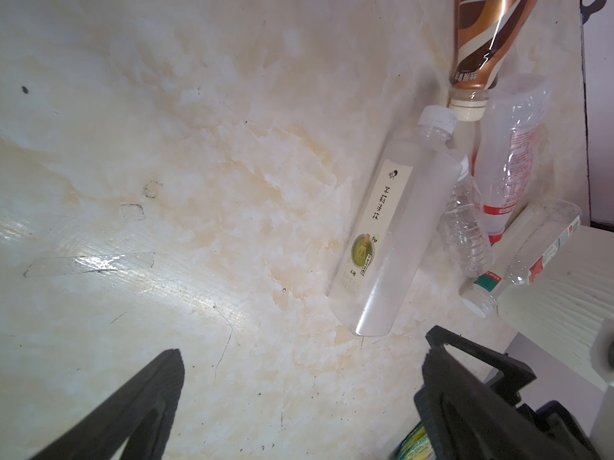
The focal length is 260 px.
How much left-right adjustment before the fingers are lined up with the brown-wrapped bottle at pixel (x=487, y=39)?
0.160 meters right to line up with the brown-wrapped bottle at pixel (x=487, y=39).
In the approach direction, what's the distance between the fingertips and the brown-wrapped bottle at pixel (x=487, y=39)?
I'd say 0.194 meters.
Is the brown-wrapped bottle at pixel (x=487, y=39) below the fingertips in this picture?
No.
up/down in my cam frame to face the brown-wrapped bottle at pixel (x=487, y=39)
Up, in the image.
